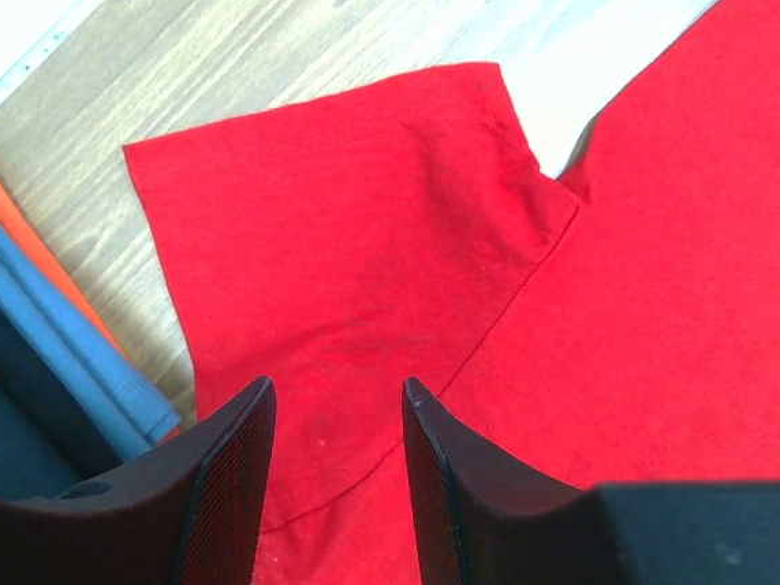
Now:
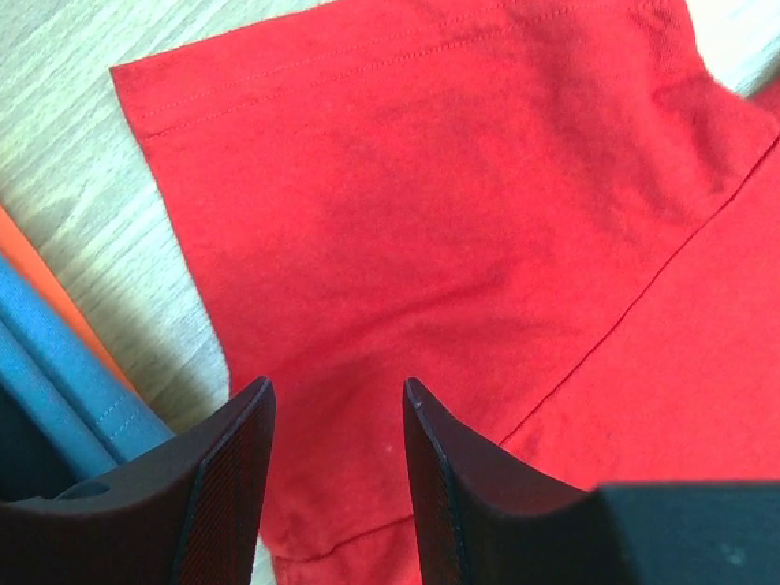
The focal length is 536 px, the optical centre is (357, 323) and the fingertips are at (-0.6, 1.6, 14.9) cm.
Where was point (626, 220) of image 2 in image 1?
[484, 264]
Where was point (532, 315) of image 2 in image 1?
[418, 333]
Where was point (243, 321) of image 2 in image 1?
[206, 328]
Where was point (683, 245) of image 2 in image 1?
[525, 281]
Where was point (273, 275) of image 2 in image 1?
[229, 295]
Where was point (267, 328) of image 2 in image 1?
[223, 335]
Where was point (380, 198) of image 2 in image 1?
[309, 243]
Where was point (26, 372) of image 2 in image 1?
[65, 356]
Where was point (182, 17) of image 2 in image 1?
[171, 107]
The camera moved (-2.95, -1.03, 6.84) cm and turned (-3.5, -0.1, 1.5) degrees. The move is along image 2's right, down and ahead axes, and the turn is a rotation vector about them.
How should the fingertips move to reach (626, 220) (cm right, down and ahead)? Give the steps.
Match in image 1: (484, 264)
Lens distortion: small
With the camera's turn undone = (484, 264) rotated by (3.5, 0.1, -1.5) degrees = (484, 227)
Shift in x = 484 - 626 = -142 px
Pixels from centre = 484 - 357 = 127 px
Depth = (focal length * move right - pixels from centre * move ahead) / shift = (536 * (-2.95) - 127 * 6.84) / (-142) = (-1581.2 - 868.68) / (-142) = -2449.88 / (-142) = 17.3 cm
Right of the camera = (x - centre x) * depth / focal length = (626 - 357) * 17.3 / 536 = 8.7 cm
Down from the camera = (y - centre y) * depth / focal length = (220 - 323) * 17.3 / 536 = -3.3 cm
Offset = (right, down, depth) - fingertips = (8.7, -3.3, 17.3) - (-0.6, 1.6, 14.9) = (9.3, -4.9, 2.4) cm
If I closed now, would that point be between the fingertips? no
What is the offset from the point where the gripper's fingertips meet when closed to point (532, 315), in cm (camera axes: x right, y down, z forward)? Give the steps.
Match in image 1: (418, 333)
Lens distortion: small
With the camera's turn undone = (418, 333) rotated by (3.5, 0.1, -1.5) degrees = (419, 299)
Shift in x = 419 - 532 = -113 px
Pixels from centre = 419 - 357 = 62 px
Depth = (focal length * move right - pixels from centre * move ahead) / shift = (536 * (-2.95) - 62 * 6.84) / (-113) = (-1581.2 - 424.08) / (-113) = -2005.28 / (-113) = 17.7 cm
Right of the camera = (x - centre x) * depth / focal length = (532 - 357) * 17.7 / 536 = 5.8 cm
Down from the camera = (y - centre y) * depth / focal length = (315 - 323) * 17.7 / 536 = -0.3 cm
Offset = (right, down, depth) - fingertips = (5.8, -0.3, 17.7) - (-0.6, 1.6, 14.9) = (6.4, -1.9, 2.8) cm
If I closed now, would that point be between the fingertips? no
